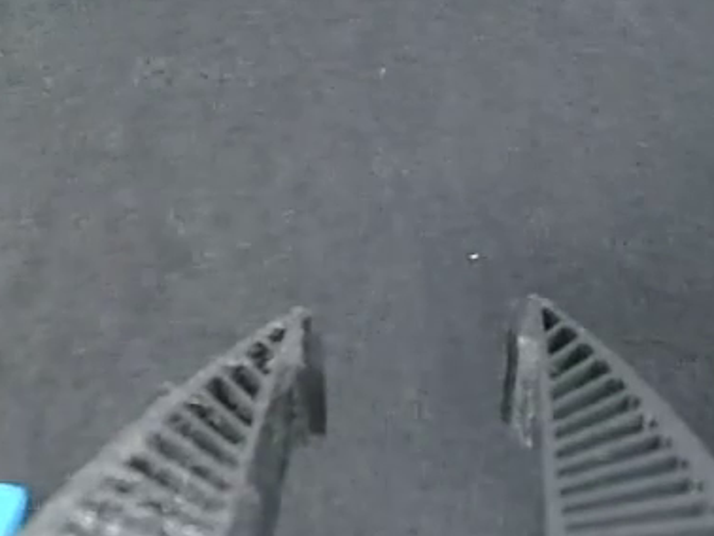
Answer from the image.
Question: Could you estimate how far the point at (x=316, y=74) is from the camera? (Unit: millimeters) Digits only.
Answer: 188

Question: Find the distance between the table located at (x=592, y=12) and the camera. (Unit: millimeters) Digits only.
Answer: 183

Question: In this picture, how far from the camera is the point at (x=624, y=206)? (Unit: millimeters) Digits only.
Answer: 173

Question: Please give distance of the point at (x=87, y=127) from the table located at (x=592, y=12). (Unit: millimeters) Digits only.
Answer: 114

